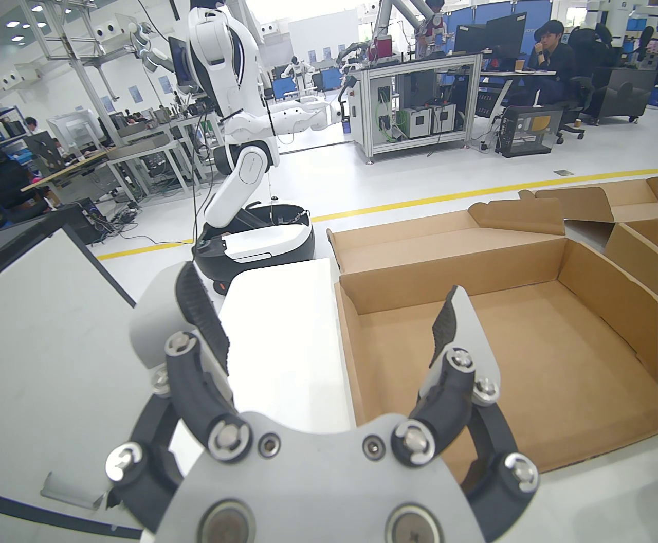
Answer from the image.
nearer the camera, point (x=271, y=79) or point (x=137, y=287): point (x=137, y=287)
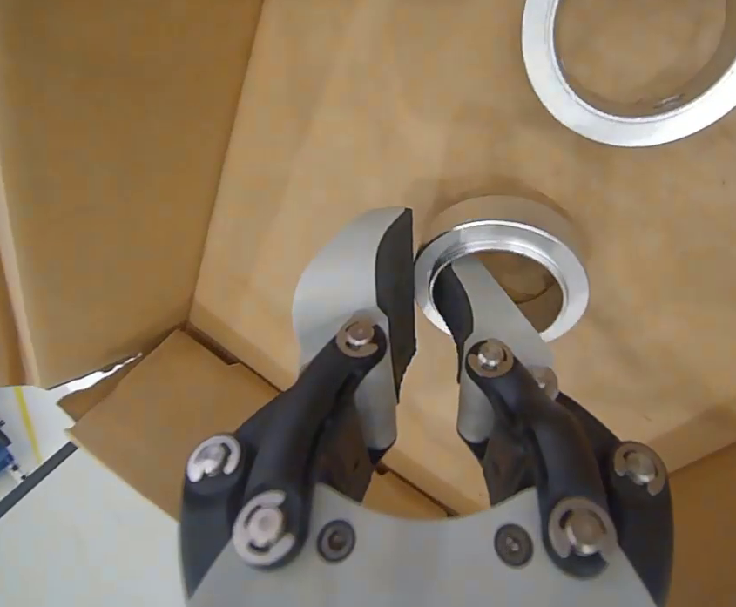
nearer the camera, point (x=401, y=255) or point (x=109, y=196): point (x=401, y=255)
